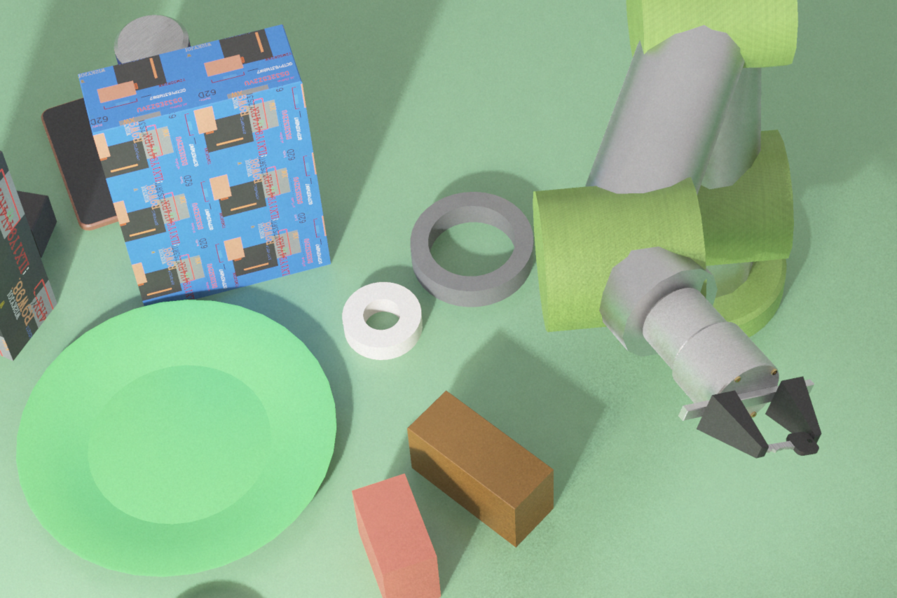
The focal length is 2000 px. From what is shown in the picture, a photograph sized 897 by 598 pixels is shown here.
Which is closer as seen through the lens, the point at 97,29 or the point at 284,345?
the point at 284,345

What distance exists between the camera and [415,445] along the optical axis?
5.243 ft

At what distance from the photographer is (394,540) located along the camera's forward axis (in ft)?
4.999

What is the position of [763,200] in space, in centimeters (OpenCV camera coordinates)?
(24.9, -7.8, 158.2)

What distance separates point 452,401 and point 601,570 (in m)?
0.178

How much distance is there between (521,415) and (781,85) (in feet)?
1.408

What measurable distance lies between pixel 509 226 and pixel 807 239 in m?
0.262

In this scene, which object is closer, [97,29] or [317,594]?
[317,594]

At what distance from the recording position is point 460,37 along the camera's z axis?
1.904 m

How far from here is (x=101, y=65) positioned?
190.4 centimetres

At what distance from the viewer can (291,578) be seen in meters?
1.587

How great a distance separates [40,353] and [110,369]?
0.069 metres

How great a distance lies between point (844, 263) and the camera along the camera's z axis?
173.6 cm

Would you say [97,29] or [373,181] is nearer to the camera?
[373,181]

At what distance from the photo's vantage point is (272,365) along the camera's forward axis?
1.688 m

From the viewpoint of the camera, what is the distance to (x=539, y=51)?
189.0 centimetres

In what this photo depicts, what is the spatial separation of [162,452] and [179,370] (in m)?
0.081

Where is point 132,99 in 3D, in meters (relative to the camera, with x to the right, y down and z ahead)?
(-0.245, -0.155, 1.554)

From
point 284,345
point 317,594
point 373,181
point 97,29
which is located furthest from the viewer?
point 97,29

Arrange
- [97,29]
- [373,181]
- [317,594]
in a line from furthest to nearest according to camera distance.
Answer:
1. [97,29]
2. [373,181]
3. [317,594]

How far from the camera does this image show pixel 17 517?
162.9 centimetres

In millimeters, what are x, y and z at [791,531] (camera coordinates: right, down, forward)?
(273, 185, 1591)

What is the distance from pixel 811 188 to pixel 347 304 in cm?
43.0
